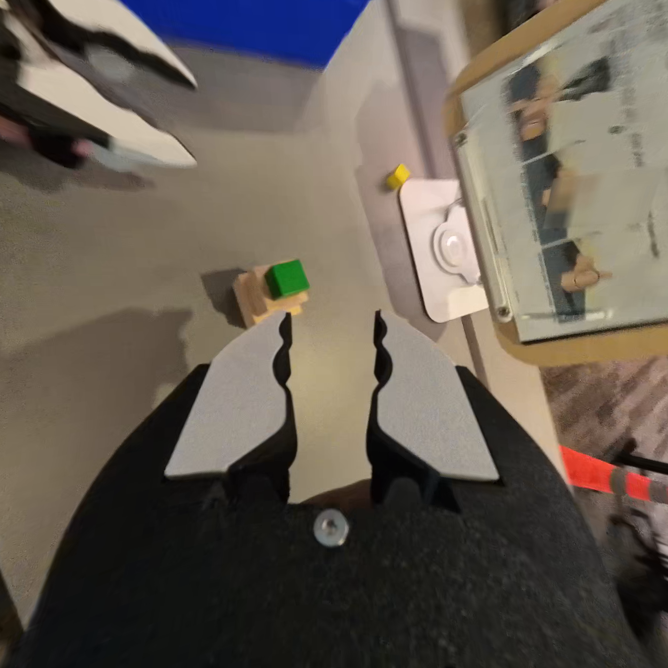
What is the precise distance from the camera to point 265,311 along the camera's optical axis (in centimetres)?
24.6

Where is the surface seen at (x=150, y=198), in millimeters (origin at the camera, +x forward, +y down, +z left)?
(281, -136, 184)

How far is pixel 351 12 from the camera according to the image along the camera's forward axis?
12.05 inches

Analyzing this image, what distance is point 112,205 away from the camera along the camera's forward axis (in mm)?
267

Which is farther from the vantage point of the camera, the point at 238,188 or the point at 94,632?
the point at 238,188

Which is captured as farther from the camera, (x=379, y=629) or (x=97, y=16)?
(x=97, y=16)

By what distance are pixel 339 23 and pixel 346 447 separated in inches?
19.57

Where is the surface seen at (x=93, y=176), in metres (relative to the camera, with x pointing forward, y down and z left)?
(0.262, -0.147, 0.225)

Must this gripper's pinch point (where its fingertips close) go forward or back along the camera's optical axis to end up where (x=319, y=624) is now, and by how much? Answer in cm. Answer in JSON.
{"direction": "back", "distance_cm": 10.4}

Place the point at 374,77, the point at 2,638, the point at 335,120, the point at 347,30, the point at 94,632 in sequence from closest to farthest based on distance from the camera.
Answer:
the point at 94,632 < the point at 2,638 < the point at 347,30 < the point at 335,120 < the point at 374,77

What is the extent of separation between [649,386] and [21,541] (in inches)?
155.72

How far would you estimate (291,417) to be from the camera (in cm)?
7.5

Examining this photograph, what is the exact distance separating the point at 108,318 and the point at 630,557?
354.2 cm

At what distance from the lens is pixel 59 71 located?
0.541 feet

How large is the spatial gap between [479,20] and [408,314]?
2416 millimetres

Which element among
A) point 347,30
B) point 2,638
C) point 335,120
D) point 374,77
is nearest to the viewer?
point 2,638

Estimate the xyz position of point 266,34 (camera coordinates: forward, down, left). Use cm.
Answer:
(31.2, -33.3, 7.5)

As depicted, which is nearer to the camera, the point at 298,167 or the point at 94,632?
the point at 94,632

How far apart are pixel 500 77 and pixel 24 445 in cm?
55.0

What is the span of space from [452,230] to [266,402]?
476 mm

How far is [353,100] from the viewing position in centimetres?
40.0

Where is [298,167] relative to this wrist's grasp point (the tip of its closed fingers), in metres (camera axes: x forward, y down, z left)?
(0.213, -0.202, 0.045)

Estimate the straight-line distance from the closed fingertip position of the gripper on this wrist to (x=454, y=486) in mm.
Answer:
97

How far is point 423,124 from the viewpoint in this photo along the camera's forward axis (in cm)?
46.2

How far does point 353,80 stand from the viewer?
402 millimetres

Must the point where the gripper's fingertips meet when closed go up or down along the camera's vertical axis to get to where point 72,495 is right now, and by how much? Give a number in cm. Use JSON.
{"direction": "down", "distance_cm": 14.7}

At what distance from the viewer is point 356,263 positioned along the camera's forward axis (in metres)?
0.387
